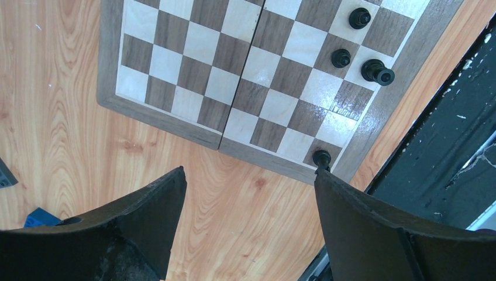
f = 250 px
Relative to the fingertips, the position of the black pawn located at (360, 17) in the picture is higher.
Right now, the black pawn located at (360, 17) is 15.4 cm from the gripper tips.
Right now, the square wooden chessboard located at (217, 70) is 12.7 cm from the gripper tips.
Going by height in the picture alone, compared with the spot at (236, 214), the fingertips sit higher.
